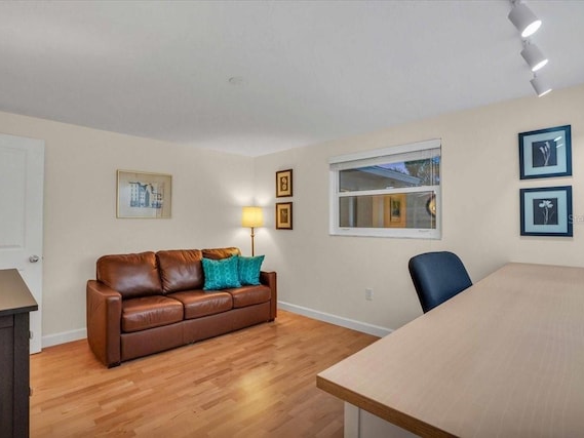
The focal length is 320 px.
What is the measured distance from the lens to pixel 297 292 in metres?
4.23

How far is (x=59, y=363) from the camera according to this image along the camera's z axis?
273 centimetres

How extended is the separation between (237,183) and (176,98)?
2.13 m

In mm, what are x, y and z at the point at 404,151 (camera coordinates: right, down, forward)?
(1125, -675, 3211)

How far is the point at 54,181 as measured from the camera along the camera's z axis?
3152 mm

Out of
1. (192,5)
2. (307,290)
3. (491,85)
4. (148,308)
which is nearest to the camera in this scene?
(192,5)

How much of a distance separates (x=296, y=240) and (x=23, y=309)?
3217 millimetres

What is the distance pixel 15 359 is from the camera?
1217mm

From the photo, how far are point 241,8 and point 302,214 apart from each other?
2851 millimetres

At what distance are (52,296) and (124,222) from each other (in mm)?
978

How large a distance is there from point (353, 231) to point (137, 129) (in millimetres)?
2606

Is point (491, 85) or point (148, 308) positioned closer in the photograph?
point (491, 85)

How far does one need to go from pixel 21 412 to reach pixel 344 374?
132cm

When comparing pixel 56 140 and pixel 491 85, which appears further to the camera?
pixel 56 140

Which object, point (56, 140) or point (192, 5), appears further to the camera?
point (56, 140)

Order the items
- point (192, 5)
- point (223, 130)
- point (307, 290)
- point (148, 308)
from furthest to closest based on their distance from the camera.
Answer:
1. point (307, 290)
2. point (223, 130)
3. point (148, 308)
4. point (192, 5)

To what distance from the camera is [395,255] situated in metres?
3.27

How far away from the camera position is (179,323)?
3020 mm

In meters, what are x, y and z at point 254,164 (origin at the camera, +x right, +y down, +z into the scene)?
(-0.57, -0.82, 4.83)

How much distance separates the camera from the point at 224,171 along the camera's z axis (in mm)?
4491

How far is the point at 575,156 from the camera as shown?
2.30 m

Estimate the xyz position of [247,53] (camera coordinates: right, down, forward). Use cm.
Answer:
(-26, -97, 188)

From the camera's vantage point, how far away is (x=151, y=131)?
3482 mm
